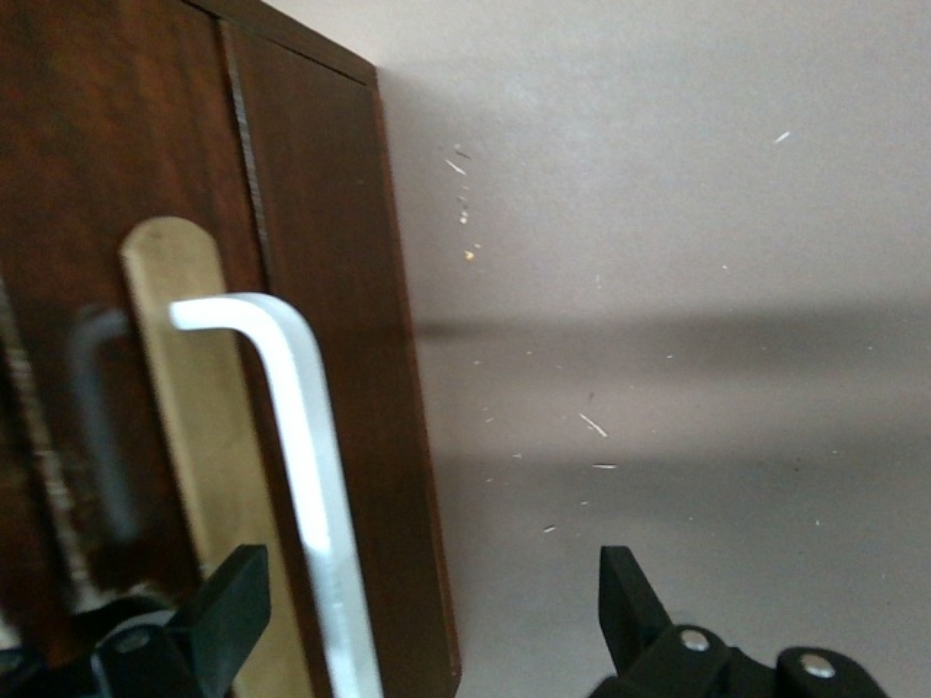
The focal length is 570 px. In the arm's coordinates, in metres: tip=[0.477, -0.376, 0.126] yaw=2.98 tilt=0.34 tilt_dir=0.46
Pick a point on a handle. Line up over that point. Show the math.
Handle: at (272, 326)
Spot straight below the gripper: (522, 404)
Gap right in the image ~ -0.032 m
Gap up in the image ~ 0.075 m
Image right, in the arm's axes = (cos(yaw), sin(yaw)) = (cos(2.98), sin(2.98)) = (-0.987, 0.161)
Image up, in the arm's axes = (-sin(yaw), cos(yaw)) = (-0.161, -0.987)
Move = gap right * image right + gap up * image up = -0.032 * (-0.987, 0.161) + 0.075 * (-0.161, -0.987) = (0.020, -0.079) m
Target = tip + move = (0.477, -0.376) + (0.020, -0.079) = (0.497, -0.455) m
Distance to move = sqrt(0.020**2 + (-0.079)**2) = 0.081 m
Lined up before moving (within 0.02 m)? 0.081 >= 0.02, so no
